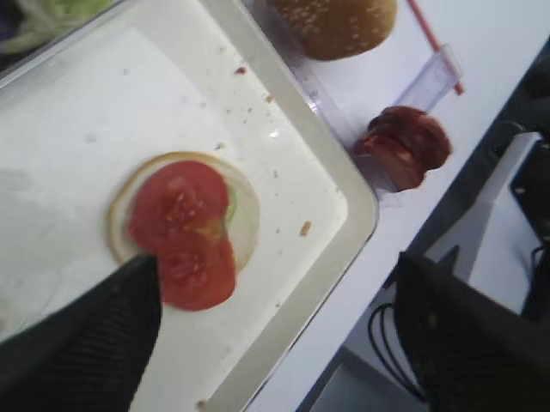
Prompt: Shift needed to aim at the tray at pixel x=142, y=85, excluding any forward motion?
A) left by 8.0 cm; up by 3.4 cm B) right by 8.0 cm; up by 3.4 cm C) left by 8.0 cm; down by 3.4 cm D) right by 8.0 cm; down by 3.4 cm
Response: A

Prompt: What's the lateral misalignment of the tomato slice at pixel x=184, y=196 relative to the jaws?
A) right by 5.2 cm B) left by 5.2 cm
Response: B

